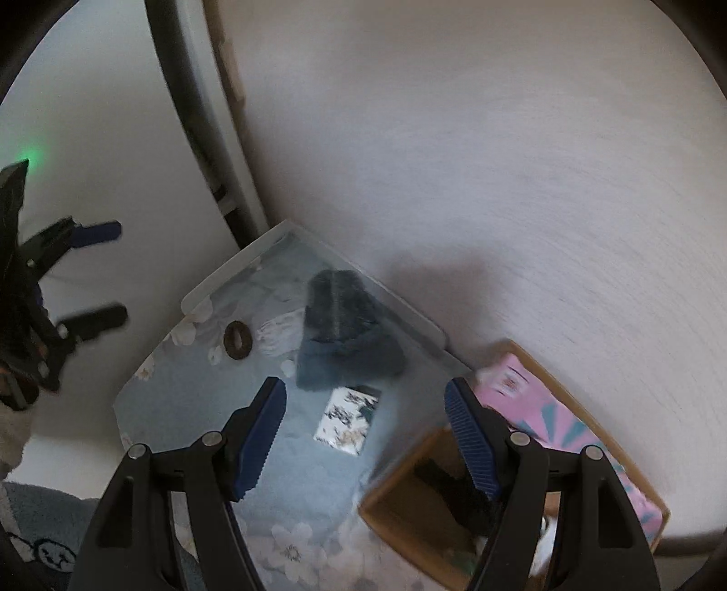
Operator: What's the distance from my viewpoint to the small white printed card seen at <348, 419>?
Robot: ~25.5 cm.
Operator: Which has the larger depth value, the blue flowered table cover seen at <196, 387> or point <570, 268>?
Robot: The blue flowered table cover seen at <196, 387>.
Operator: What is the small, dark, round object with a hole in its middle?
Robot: A dark brown ring
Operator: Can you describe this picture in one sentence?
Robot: A wrist or gripper camera looks past black gripper fingers at a table in a corner, holding a crumpled cloth, a small ring, a printed white item and an open box.
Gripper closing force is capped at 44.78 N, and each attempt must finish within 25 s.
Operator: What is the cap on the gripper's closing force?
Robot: The gripper's closing force is capped at 44.78 N.
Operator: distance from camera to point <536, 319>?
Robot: ~17.7 cm.
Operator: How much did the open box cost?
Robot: The photo doesn't show what the box cost, so I can't tell.
